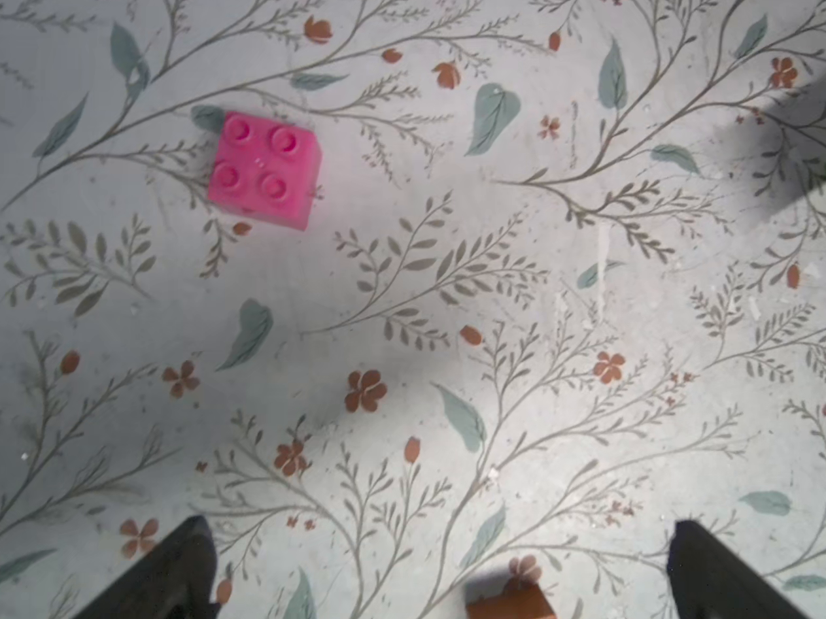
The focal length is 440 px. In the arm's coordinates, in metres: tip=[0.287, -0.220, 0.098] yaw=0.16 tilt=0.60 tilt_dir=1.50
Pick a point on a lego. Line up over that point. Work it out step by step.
Lego: pixel (265, 172)
Where the gripper would land: (422, 453)
Gap right in the picture: about -0.059 m
Gap up in the picture: about 0.098 m
Picture right, in the arm's axes = (cos(yaw), sin(yaw)) = (cos(0.16), sin(0.16)) = (0.987, 0.159)
Picture up, in the arm's axes = (-sin(yaw), cos(yaw)) = (-0.159, 0.987)
Move = gap right * picture right + gap up * picture up = -0.059 * (0.987, 0.159) + 0.098 * (-0.159, 0.987) = (-0.074, 0.087) m
Target = tip + move = (0.287, -0.220) + (-0.074, 0.087) = (0.213, -0.133) m
Length of the move = sqrt((-0.074)^2 + 0.087^2) = 0.114 m
Lined up before moving (within 0.02 m)? 0.114 >= 0.02, so no
